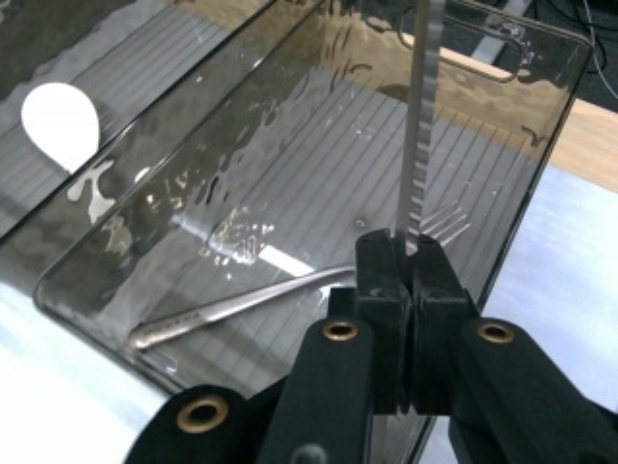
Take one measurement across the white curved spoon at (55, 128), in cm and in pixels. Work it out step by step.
Actual size ≈ 4.5 cm
Edges: (38, 146), (87, 97)
Apparent size = √((87 − 38)² + (146 − 97)²) = 69 px
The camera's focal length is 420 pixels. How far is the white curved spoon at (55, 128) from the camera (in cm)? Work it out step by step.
Distance = focal length × actual size / apparent size = 420 × 4.5 / 69 = 27.4 cm
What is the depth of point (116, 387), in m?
0.21
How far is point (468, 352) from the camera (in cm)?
6.8
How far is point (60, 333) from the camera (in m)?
0.23
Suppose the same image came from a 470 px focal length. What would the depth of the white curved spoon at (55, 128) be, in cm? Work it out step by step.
Distance = focal length × actual size / apparent size = 470 × 4.5 / 69 = 30.7 cm
